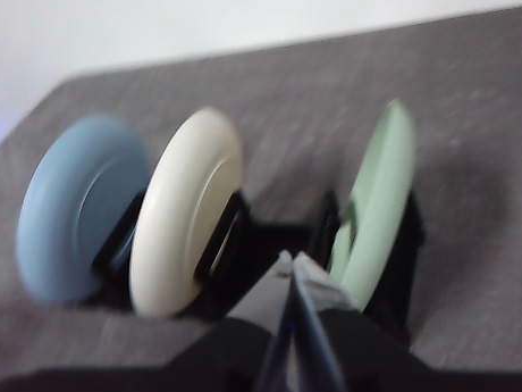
[request] Give the true size of the blue plate at (75, 207) along its longest axis. Don't use digits.
[reply] Eighteen centimetres.
[request] Looking at this photo, what's the depth of the blue plate at (75, 207)? Don't use digits.
[reply] Forty-five centimetres.
